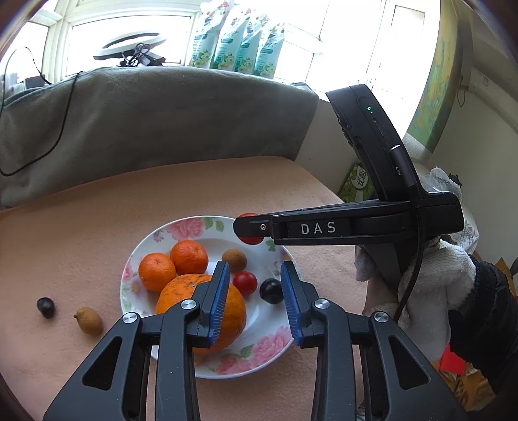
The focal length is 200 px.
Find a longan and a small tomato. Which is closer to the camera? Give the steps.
Longan: pixel (234, 259), depth ≈ 20.9 cm
Small tomato: pixel (245, 282), depth ≈ 18.5 cm
Depths: 18.5 < 20.9
Answer: small tomato
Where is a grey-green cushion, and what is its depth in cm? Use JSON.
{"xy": [155, 110], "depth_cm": 24.6}
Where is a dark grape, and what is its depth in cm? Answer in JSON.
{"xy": [271, 290], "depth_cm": 16.2}
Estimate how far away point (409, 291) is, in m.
0.088
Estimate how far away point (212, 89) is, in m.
0.277
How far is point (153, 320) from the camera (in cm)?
6.6
